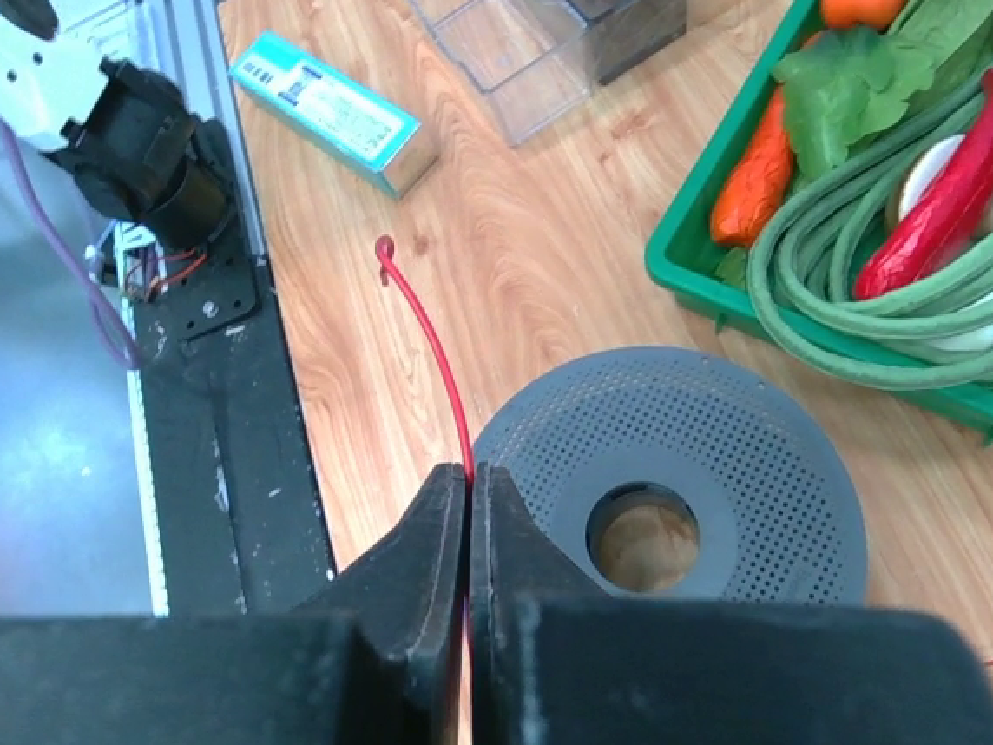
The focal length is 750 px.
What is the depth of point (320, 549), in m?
0.48
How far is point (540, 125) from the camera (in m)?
0.54
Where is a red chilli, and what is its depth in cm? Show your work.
Pixel: (946, 216)
Edges: (928, 186), (981, 219)
Apparent size = √((981 − 928)² + (219 − 186)²) = 62 px
Physical size ≈ 3.0 cm
Depth = focal length × physical size / apparent size = 750 × 3.0 / 62 = 36.3 cm
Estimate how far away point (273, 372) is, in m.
0.54
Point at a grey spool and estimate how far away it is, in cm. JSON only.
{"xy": [644, 417], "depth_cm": 38.1}
